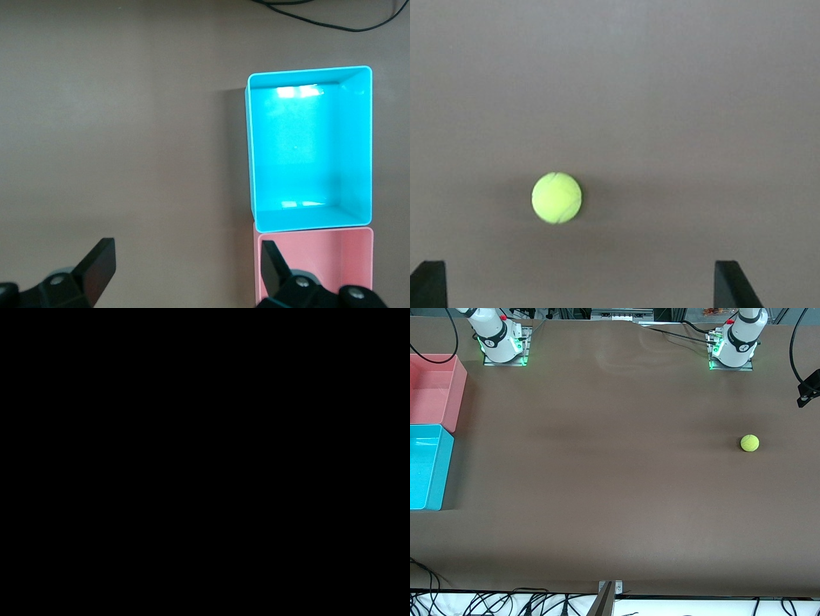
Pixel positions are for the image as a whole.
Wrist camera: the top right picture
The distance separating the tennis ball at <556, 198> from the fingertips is 43 centimeters.
